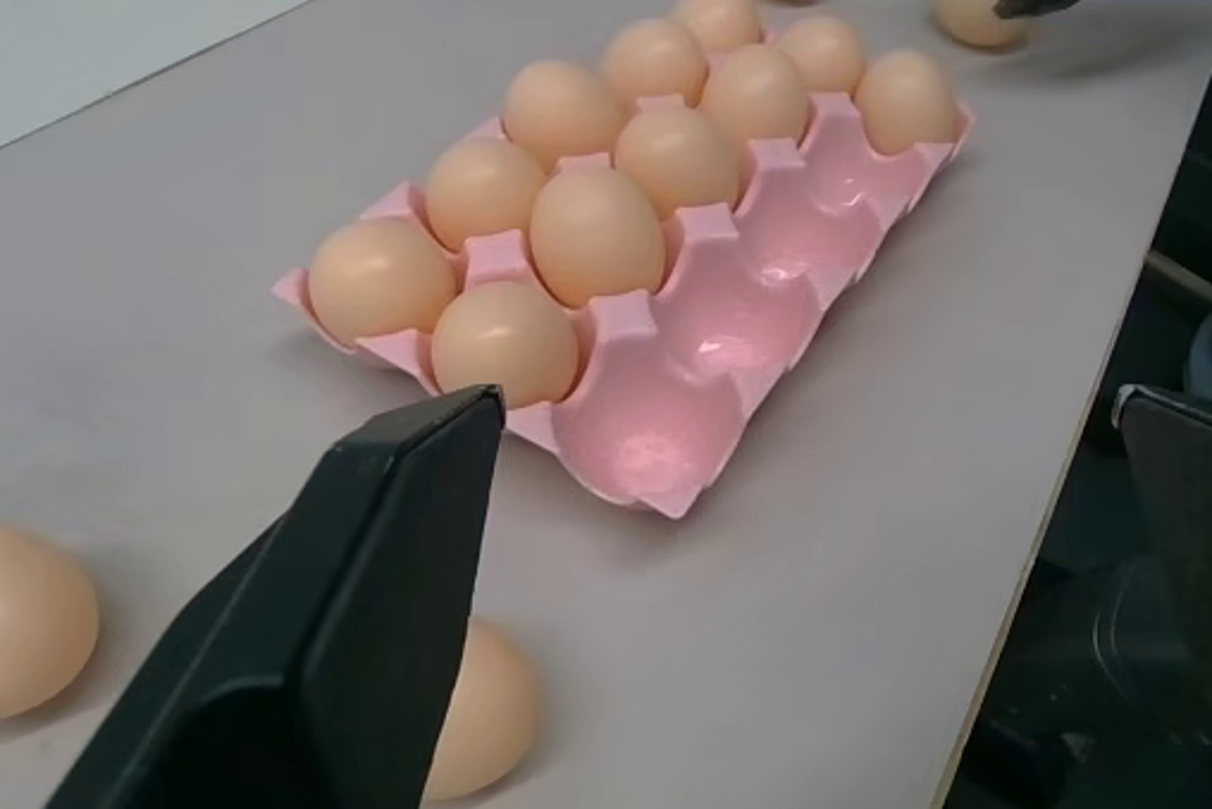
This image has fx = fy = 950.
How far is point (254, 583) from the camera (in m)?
0.07
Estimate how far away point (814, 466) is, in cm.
27.1
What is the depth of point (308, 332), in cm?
28.3
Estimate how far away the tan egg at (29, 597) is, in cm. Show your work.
Physical span ≈ 3.5 cm
Opposite edges: (29, 533), (29, 707)
Span in the image = 707 - 533 = 174 px
Depth = focal length × physical span / span in the image = 950 × 3.5 / 174 = 19.1 cm
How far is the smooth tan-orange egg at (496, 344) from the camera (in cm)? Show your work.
Physical span ≈ 3.6 cm
Opposite edges: (433, 344), (576, 344)
Span in the image = 576 - 433 = 143 px
Depth = focal length × physical span / span in the image = 950 × 3.6 / 143 = 23.9 cm
